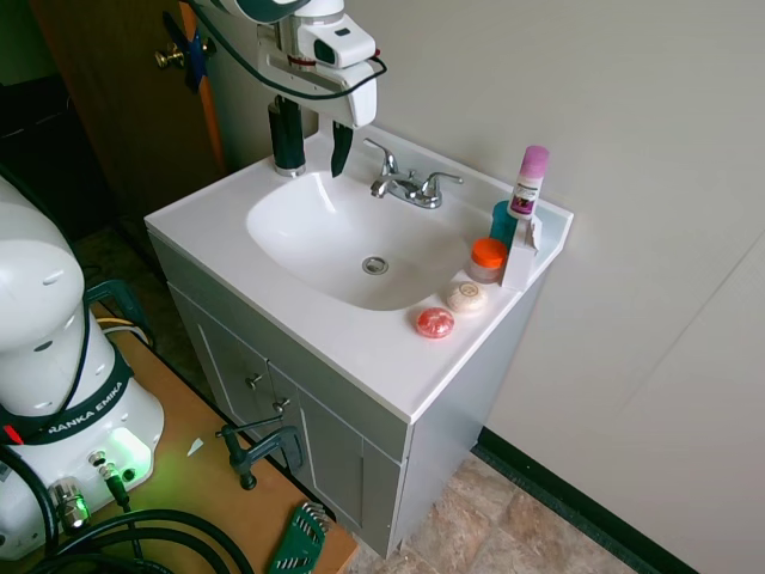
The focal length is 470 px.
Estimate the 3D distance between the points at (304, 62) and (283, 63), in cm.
5.8
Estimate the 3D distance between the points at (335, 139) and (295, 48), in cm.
12.4
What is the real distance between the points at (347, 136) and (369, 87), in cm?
8.8
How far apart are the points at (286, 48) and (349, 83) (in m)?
0.092
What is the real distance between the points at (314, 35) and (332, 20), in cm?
3.2
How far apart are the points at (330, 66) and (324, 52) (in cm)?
1.8
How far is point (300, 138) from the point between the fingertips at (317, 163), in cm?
4.7
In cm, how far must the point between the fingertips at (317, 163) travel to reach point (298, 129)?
5.6
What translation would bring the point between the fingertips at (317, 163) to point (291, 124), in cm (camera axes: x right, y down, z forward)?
-3.5, -5.0, -2.6
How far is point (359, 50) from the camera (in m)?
0.552
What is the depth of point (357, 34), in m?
0.561
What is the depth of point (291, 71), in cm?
62.6
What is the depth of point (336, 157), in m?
0.668
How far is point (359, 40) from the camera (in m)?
0.555
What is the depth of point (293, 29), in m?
0.551
